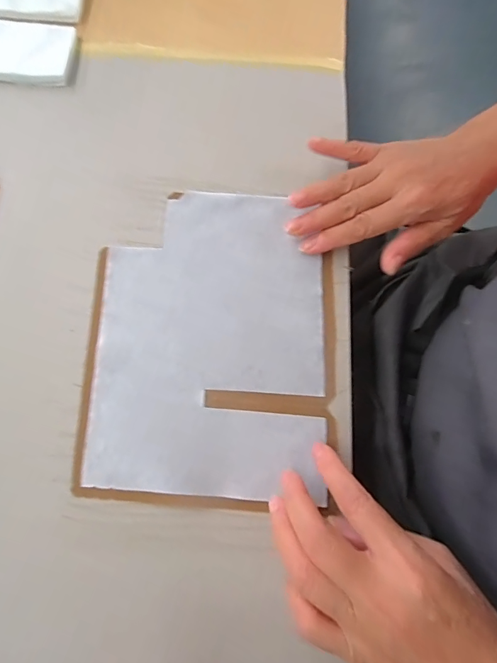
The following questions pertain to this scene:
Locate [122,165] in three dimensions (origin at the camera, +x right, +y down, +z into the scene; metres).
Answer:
(-0.114, -0.150, 0.312)

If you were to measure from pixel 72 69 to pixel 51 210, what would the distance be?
0.143 metres

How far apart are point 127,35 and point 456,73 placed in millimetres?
1366

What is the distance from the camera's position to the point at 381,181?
0.982 ft

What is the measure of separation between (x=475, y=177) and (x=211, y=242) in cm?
20.4

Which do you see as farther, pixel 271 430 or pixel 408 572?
pixel 271 430

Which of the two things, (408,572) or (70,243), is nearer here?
(408,572)

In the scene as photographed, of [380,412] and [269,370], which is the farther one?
[380,412]

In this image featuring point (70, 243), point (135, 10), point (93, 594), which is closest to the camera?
point (93, 594)

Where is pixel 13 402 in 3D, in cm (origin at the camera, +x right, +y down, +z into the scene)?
(-18.3, 5.5, 27.8)

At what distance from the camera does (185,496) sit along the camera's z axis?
287 millimetres

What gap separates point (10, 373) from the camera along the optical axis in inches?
11.00

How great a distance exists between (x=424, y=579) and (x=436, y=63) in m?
1.539

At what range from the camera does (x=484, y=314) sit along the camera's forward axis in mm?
258

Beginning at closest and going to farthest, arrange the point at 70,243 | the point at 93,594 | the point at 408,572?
the point at 408,572 → the point at 93,594 → the point at 70,243

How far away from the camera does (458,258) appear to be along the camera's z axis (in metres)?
0.371

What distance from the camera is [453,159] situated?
0.983ft

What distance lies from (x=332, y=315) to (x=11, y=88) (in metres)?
0.356

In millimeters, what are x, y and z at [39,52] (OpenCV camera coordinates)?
(-194, -259, 298)

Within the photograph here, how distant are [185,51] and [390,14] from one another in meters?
1.257

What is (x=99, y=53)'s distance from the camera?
0.323m

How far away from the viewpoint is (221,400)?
0.300 metres

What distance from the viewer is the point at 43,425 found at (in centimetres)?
27.9
